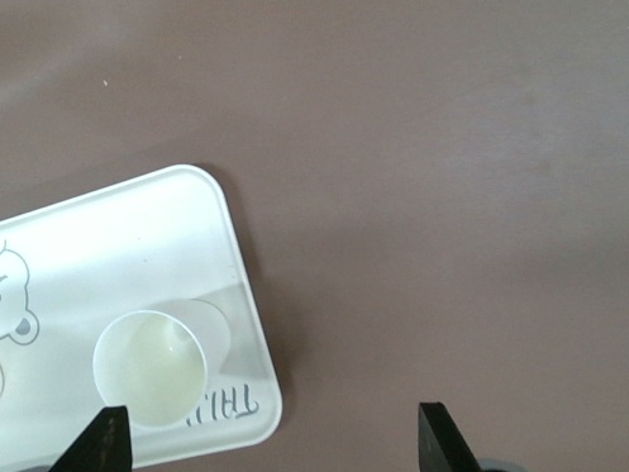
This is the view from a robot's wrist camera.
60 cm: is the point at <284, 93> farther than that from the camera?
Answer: no
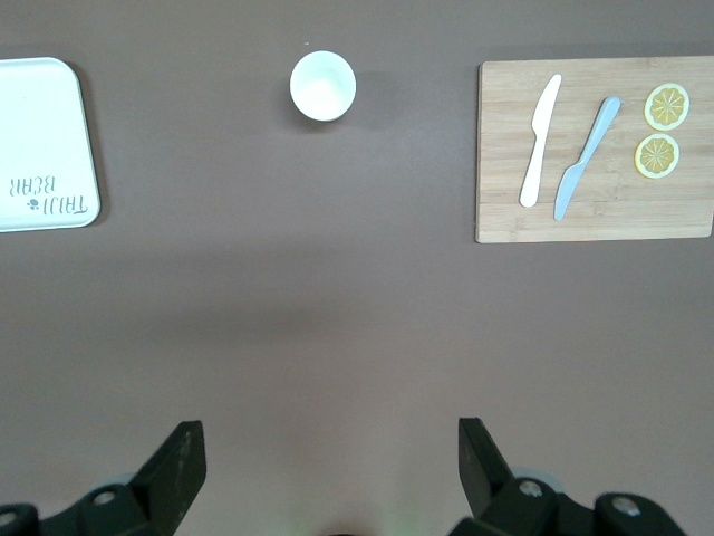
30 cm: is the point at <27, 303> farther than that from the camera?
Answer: yes
